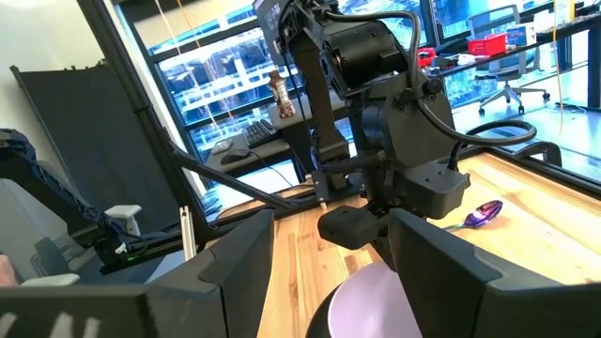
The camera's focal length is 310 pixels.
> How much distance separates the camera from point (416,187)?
31.2 cm, roughly.
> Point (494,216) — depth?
50.6 cm.
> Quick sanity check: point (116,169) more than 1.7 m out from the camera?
yes
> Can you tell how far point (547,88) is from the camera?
The camera is 340.4 cm from point (547,88).
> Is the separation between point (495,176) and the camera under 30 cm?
no
